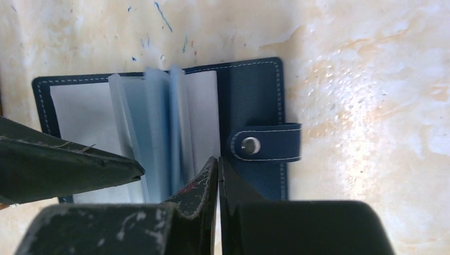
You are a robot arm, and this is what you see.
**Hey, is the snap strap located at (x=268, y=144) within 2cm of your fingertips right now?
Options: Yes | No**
No

